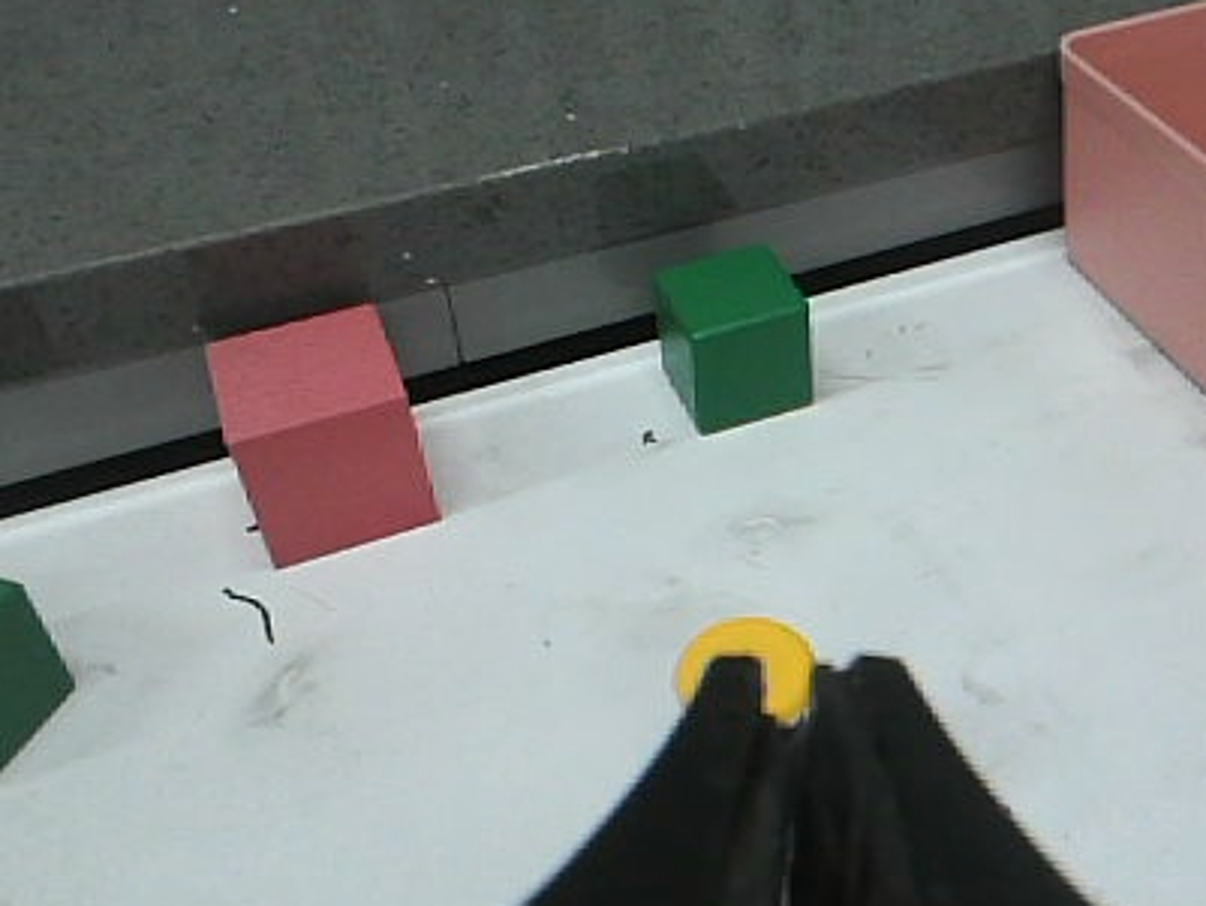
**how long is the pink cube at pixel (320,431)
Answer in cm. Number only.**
8.3

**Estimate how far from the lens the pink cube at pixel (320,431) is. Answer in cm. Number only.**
49.6

